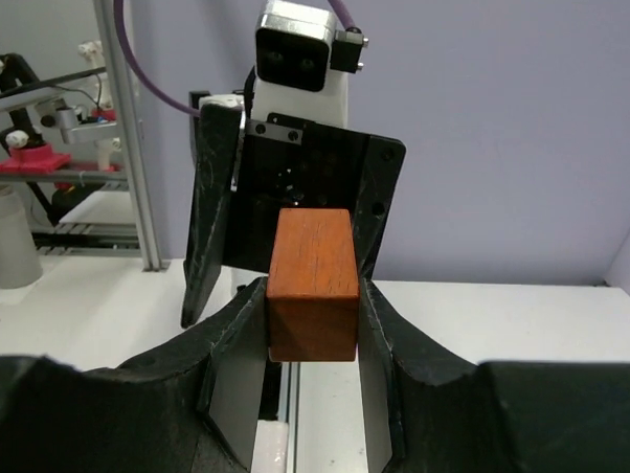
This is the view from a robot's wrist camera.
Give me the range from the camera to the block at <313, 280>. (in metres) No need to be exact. Looks like 0.14 m.
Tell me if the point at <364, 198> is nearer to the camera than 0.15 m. Nope
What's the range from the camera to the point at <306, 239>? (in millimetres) 162 mm.
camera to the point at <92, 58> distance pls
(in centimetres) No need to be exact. Roughly 129 cm from the viewpoint.
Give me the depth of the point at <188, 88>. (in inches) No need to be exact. Roughly 29 in.
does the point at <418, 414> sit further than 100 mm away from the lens Nope
